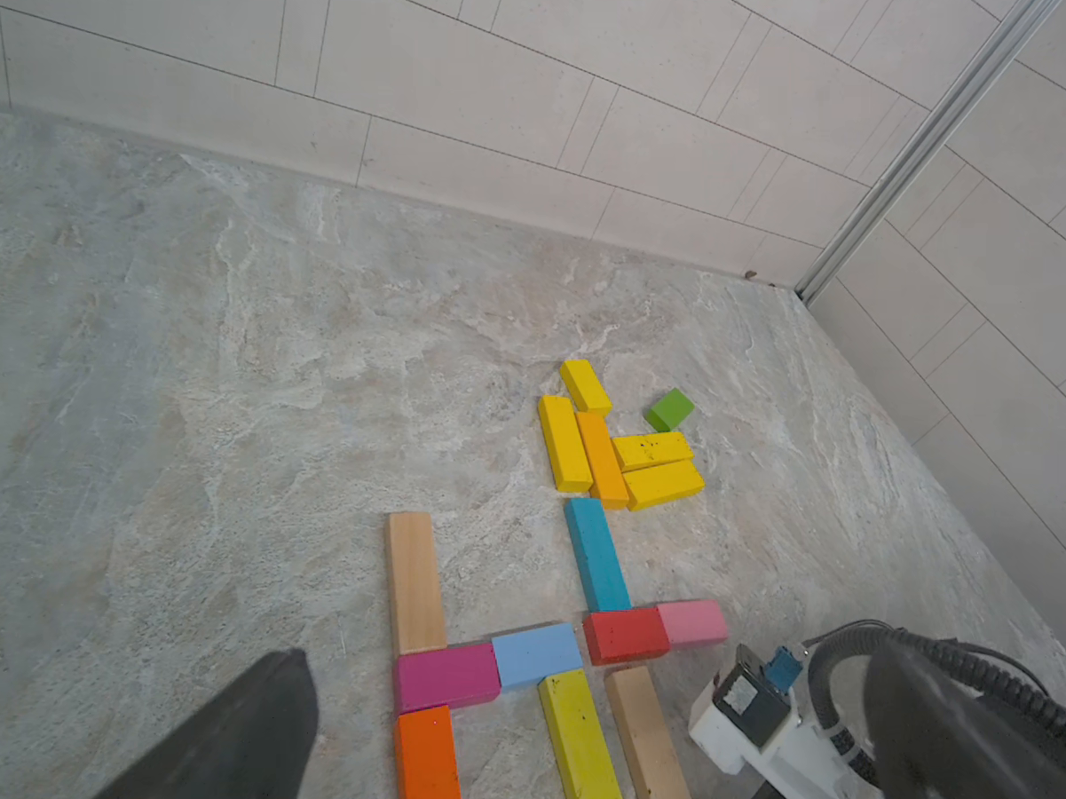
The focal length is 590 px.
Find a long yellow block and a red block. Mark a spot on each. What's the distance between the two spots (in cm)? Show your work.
Long yellow block: pixel (572, 474), depth ≈ 49.9 cm
Red block: pixel (626, 633), depth ≈ 42.1 cm
Difference in the image plane ≈ 9.6 cm
Depth difference = 49.9 - 42.1 = 7.8 cm
Total distance = √(difference in the image plane² + depth difference²) = √(9.6² + 7.8²) = 12.4 cm
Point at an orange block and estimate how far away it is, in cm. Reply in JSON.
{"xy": [430, 796], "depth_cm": 30.2}
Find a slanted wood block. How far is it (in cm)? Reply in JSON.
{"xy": [418, 614], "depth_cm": 36.4}
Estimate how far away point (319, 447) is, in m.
0.414
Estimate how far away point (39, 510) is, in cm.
31.8
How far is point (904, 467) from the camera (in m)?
0.782
